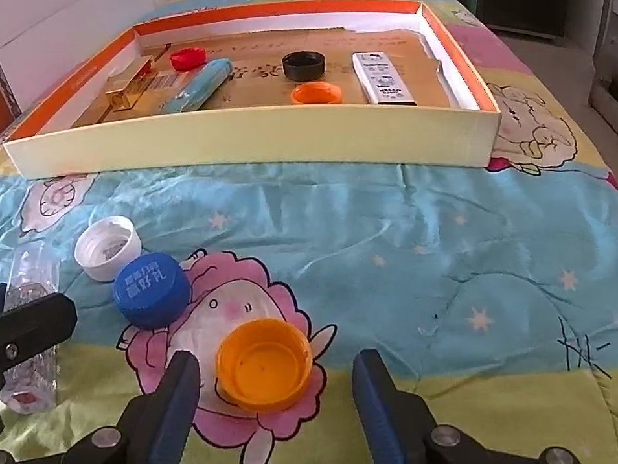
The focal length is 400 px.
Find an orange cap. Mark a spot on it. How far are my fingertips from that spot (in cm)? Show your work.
Where the fingertips would meet: at (283, 366), depth ≈ 12.9 cm
Orange cap: at (263, 361), depth ≈ 12.8 cm
Ahead = object depth - fingertip depth = 12.8 - 12.9 = -0.1 cm
Right of the fingertips ≈ -0.7 cm
Down from the fingertips ≈ -0.2 cm
Straight-line distance = sqrt(ahead^2 + right^2 + down^2) = sqrt((-0.1)^2 + (-0.7)^2 + (-0.2)^2) = 0.7 cm
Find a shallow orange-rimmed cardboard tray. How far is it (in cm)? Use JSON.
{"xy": [457, 133], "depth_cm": 17.5}
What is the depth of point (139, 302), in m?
0.142
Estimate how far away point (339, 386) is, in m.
0.125
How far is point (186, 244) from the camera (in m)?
0.174
